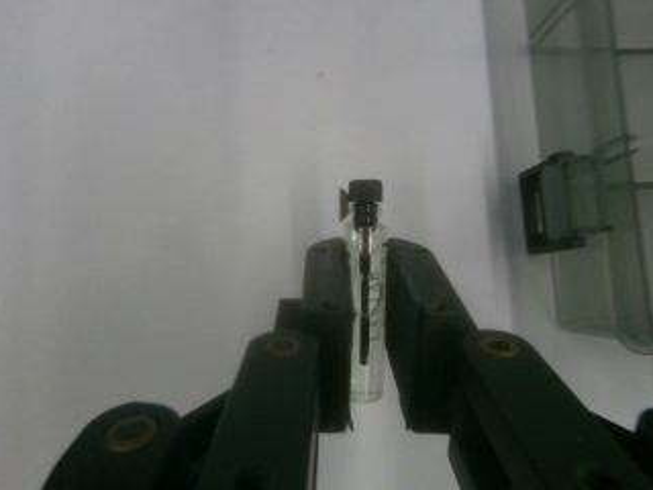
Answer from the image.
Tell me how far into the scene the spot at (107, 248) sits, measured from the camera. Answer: 0.136 metres
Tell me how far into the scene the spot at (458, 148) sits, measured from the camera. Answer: 0.149 metres
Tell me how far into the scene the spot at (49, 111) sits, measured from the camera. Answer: 0.139 metres
